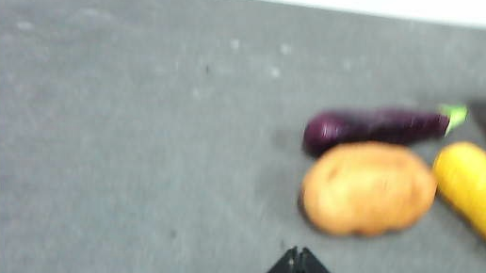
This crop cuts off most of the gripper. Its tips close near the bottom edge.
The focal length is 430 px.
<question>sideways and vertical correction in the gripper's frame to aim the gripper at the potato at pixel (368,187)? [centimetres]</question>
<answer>Right by 4.5cm, then down by 3.1cm.</answer>
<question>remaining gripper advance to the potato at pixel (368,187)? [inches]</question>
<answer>Around 5.4in.</answer>
